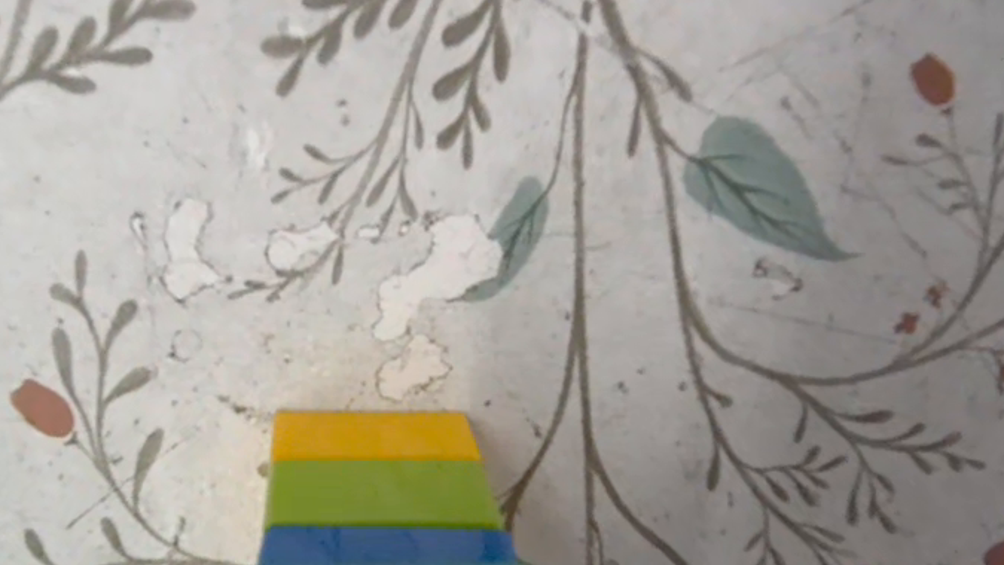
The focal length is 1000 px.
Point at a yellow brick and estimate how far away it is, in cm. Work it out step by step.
Position in the image: (305, 436)
Endpoints: (274, 436), (473, 436)
Apparent size = 473 - 274 = 199 px
Actual size ≈ 3.1 cm
Distance = focal length · actual size / apparent size = 1000 · 3.1 / 199 = 15.6 cm
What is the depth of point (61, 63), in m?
0.15
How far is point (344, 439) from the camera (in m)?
0.16
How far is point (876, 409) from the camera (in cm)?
17.2
